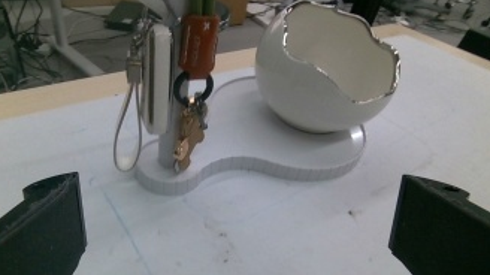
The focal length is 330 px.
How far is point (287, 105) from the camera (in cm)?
29.7
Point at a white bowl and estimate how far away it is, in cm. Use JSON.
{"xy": [306, 96], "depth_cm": 27.9}
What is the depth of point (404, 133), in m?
0.38
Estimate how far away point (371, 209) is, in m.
0.28
